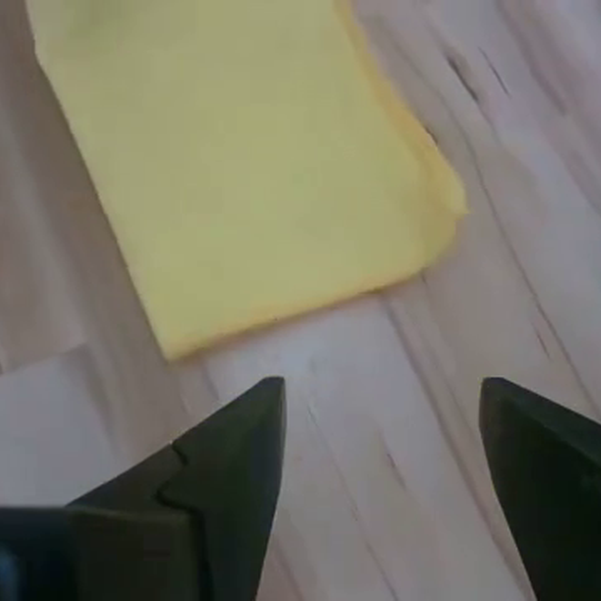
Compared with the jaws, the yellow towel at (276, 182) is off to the left.
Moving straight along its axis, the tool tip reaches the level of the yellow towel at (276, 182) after 5.7 in.
